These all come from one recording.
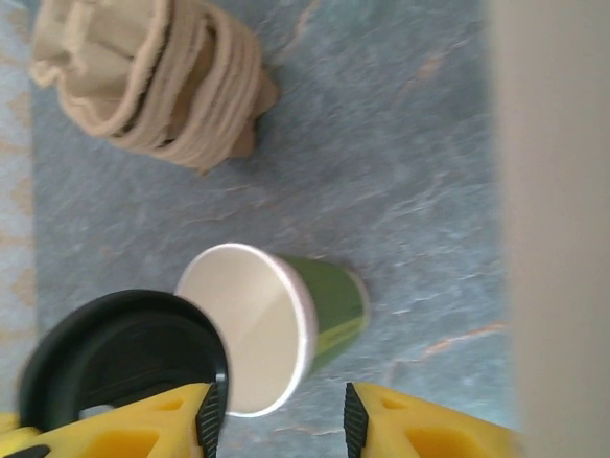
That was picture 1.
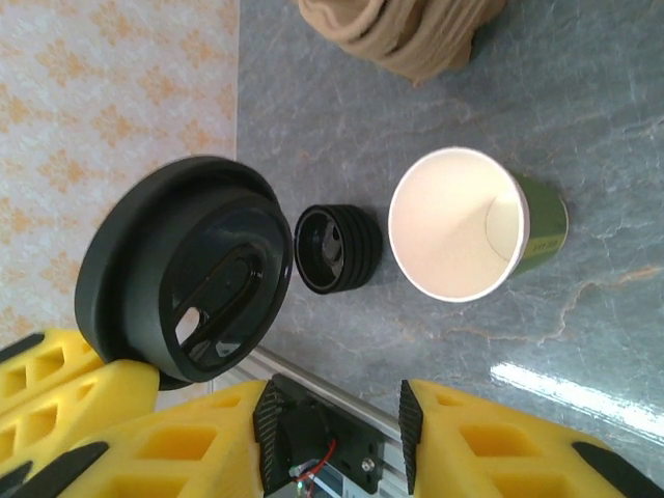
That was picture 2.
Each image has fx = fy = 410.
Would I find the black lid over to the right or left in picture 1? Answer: left
